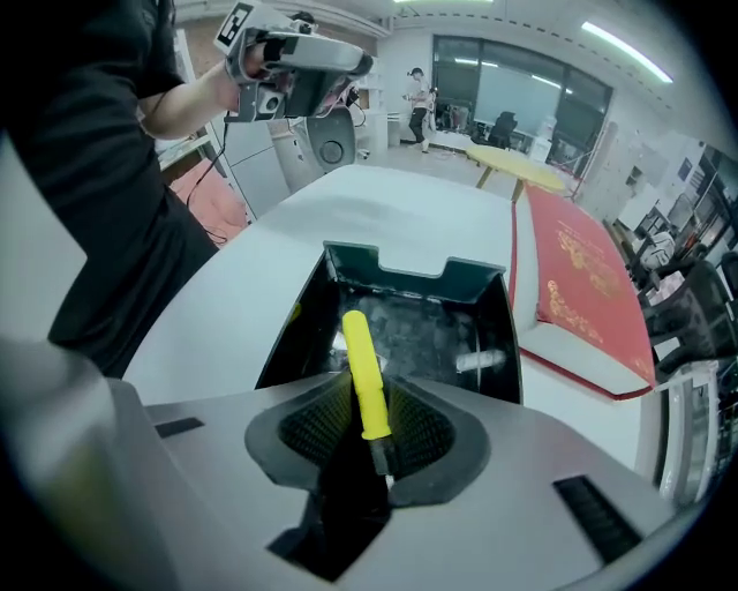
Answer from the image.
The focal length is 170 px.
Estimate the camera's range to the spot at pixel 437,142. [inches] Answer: The spot at pixel 437,142 sits about 117.7 inches away.
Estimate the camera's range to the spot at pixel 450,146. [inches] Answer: The spot at pixel 450,146 sits about 113.6 inches away.
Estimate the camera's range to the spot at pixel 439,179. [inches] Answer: The spot at pixel 439,179 sits about 11.9 inches away.
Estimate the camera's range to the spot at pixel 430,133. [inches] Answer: The spot at pixel 430,133 sits about 110.3 inches away.
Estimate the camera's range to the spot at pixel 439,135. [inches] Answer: The spot at pixel 439,135 sits about 112.8 inches away.
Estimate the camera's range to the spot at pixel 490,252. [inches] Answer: The spot at pixel 490,252 sits about 7.4 inches away.
